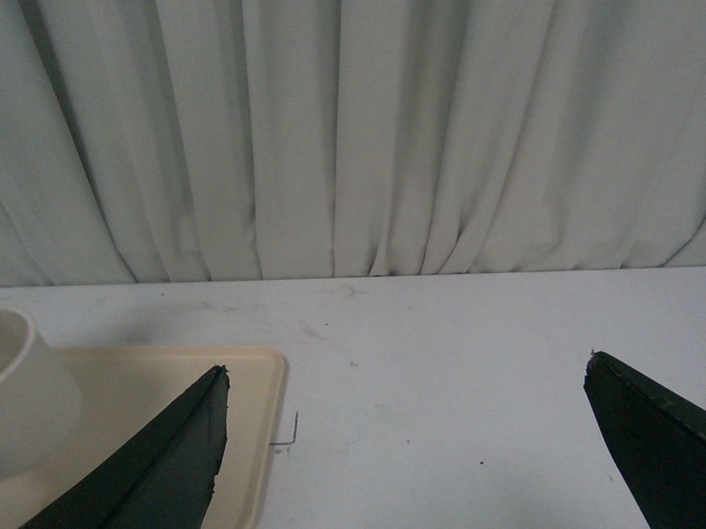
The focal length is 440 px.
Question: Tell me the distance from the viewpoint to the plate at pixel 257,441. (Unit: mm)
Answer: 393

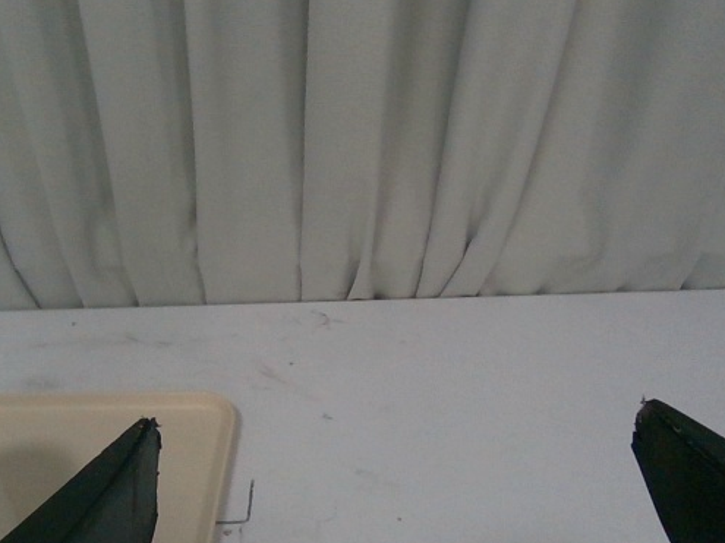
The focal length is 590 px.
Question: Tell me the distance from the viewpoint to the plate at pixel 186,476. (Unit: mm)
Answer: 414

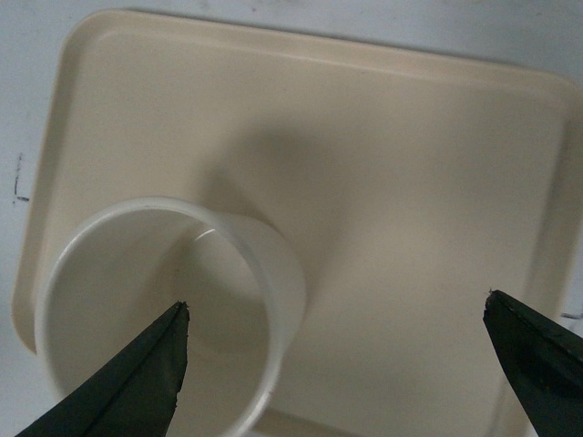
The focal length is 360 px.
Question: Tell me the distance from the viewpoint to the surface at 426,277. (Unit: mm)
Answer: 198

